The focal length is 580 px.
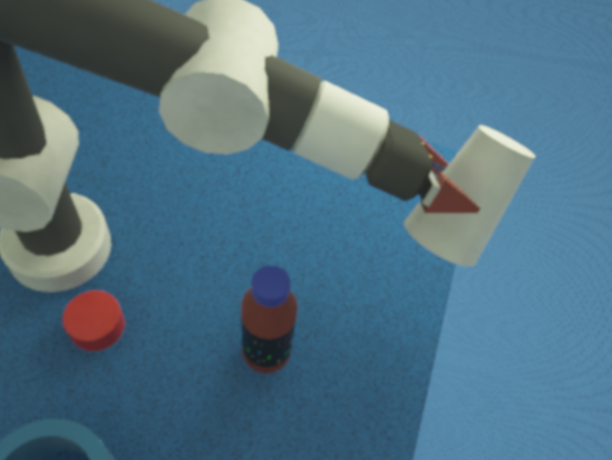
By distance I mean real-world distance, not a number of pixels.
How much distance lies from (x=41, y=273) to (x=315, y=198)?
298mm

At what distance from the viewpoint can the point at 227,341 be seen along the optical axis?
1.784 feet

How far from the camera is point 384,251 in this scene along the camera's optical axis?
2.034ft

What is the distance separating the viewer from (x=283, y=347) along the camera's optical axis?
19.31 inches

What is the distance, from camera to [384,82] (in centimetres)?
193.4

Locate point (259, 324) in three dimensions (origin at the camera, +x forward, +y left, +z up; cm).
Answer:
(45.3, 3.7, -7.5)

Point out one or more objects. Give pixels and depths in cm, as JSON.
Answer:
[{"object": "cup", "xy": [485, 185], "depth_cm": 44.9}, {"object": "cylinder", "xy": [94, 321], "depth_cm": 51.7}]

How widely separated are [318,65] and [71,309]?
1.58 meters

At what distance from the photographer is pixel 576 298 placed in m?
1.51

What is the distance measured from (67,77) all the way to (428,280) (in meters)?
0.52

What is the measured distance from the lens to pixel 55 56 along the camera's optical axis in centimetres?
37.4

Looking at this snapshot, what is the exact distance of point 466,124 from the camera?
1847 millimetres

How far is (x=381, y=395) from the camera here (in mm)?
526

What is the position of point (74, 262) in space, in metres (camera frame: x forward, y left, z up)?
(0.539, 0.221, -0.031)

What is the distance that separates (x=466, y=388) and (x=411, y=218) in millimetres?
970
